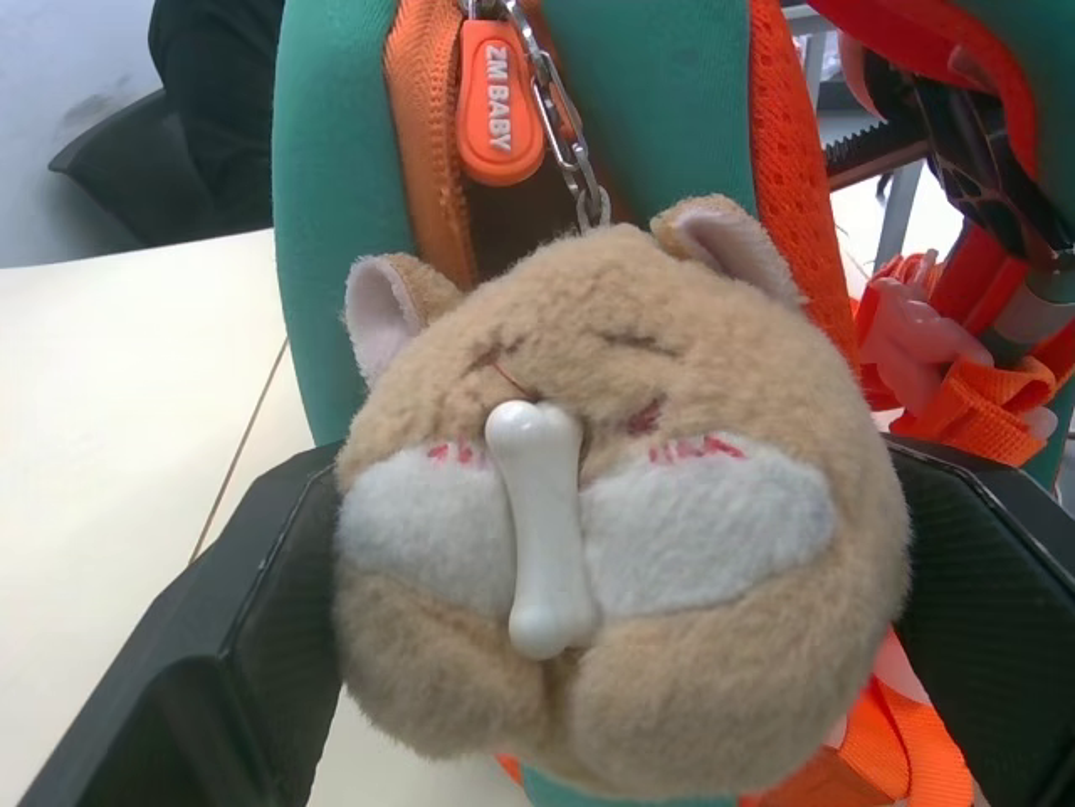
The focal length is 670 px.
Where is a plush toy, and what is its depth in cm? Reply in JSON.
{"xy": [613, 506], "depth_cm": 6.7}
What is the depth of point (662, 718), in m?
0.062
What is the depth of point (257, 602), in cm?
6.0
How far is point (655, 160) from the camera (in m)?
0.102
